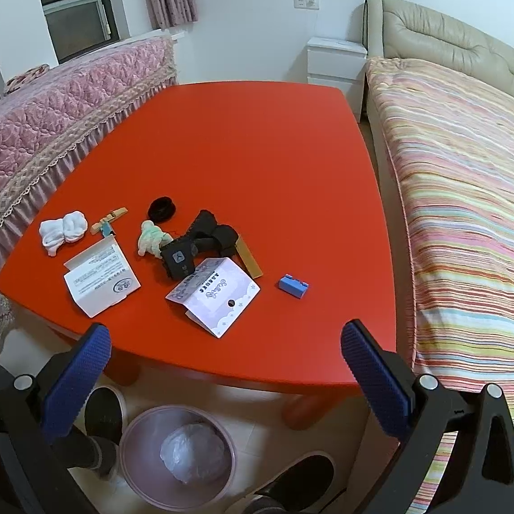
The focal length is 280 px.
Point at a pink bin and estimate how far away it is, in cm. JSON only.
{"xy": [133, 439], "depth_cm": 41.4}
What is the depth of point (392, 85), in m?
0.839
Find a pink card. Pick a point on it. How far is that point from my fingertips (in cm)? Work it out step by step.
Where the fingertips would meet: pixel (225, 323), depth ≈ 12.9 cm
Pink card: pixel (213, 293), depth ≈ 24.8 cm
Ahead = object depth - fingertip depth = 24.8 - 12.9 = 11.9 cm
Right of the fingertips ≈ -1.0 cm
Down from the fingertips ≈ 0.5 cm
Straight-line distance = sqrt(ahead^2 + right^2 + down^2) = sqrt(11.9^2 + (-1.0)^2 + 0.5^2) = 12.0 cm
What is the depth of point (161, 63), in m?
0.681
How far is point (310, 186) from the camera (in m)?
0.358
